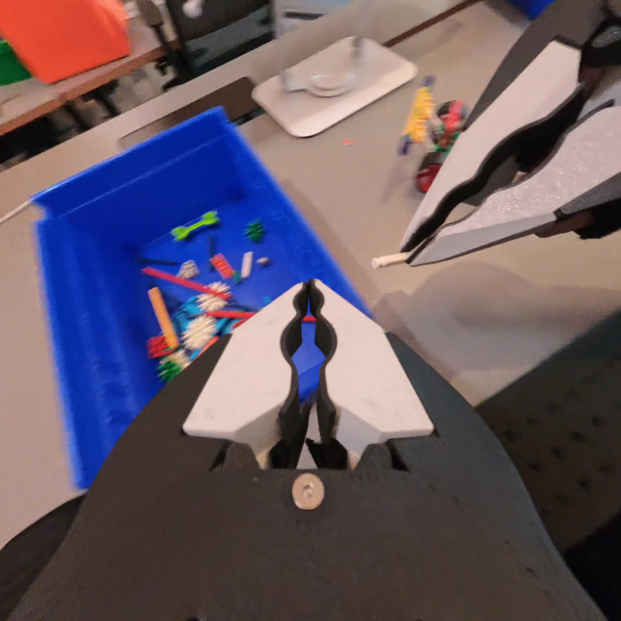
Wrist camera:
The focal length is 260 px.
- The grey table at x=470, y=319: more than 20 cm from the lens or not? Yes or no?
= Yes.
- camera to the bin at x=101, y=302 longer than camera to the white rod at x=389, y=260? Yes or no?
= Yes.
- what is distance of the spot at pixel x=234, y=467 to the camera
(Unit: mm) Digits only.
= 56
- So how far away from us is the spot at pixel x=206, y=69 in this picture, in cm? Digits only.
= 116.7
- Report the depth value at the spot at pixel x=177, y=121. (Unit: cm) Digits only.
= 44.2
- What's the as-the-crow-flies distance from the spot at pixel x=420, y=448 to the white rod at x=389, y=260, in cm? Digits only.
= 11.1
